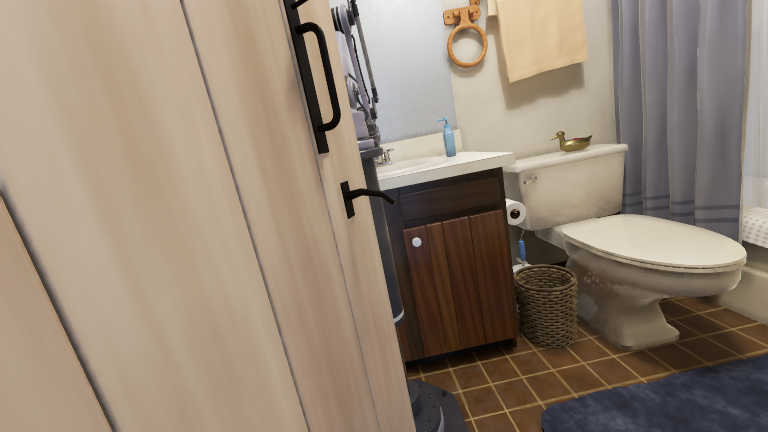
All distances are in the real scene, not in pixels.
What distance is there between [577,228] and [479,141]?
0.59 metres

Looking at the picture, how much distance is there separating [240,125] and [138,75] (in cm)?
9.4

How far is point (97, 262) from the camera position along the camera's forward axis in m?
0.20

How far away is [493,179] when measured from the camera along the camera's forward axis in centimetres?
108.0

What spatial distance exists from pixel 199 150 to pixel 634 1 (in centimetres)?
185.1

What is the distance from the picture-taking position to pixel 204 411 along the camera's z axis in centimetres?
25.2

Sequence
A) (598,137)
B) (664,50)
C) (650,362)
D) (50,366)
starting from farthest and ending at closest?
1. (598,137)
2. (664,50)
3. (650,362)
4. (50,366)

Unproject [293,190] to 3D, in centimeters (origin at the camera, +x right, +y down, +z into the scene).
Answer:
(-11.2, -3.2, 38.4)

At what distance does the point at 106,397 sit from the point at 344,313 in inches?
11.79

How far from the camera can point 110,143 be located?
209 millimetres

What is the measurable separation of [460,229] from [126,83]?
39.38 inches

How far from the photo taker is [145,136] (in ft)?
0.76

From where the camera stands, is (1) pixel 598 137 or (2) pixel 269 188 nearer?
(2) pixel 269 188

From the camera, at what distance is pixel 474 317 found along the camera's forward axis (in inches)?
46.42

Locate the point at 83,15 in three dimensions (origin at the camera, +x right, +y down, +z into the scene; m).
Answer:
(-0.196, -0.131, 0.202)

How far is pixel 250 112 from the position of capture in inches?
12.99

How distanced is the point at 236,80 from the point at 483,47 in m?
1.41

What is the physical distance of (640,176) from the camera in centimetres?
151.4

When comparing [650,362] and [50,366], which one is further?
[650,362]

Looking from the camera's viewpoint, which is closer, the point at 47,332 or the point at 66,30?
the point at 47,332

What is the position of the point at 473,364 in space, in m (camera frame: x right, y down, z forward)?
(0.357, 0.592, 1.234)

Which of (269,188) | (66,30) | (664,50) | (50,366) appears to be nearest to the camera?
(50,366)

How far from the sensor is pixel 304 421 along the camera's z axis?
363mm
